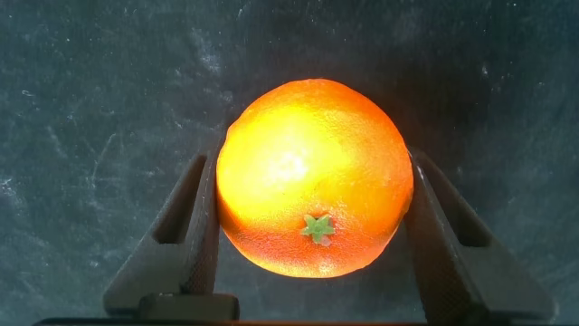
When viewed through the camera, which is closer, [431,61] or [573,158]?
[431,61]

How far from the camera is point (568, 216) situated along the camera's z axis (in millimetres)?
160

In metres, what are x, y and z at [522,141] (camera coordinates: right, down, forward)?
(0.112, -0.012, 0.138)

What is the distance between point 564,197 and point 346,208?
0.14 metres

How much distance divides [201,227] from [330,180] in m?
0.04

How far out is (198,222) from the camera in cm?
8.4

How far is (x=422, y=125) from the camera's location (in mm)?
134

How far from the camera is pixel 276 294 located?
0.617ft

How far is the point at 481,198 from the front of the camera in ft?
0.51

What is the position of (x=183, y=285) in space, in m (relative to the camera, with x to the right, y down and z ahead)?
(-0.024, 0.028, 0.068)

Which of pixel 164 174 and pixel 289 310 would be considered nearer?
pixel 164 174

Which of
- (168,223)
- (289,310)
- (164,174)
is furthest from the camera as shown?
(289,310)

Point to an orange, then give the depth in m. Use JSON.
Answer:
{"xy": [311, 177], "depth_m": 0.084}

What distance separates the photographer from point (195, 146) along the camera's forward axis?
133 millimetres

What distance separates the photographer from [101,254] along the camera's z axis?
0.16 meters

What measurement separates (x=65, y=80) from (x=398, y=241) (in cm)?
18.1

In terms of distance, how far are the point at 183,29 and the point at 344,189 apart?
0.275 ft

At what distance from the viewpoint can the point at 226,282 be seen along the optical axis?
0.18 m
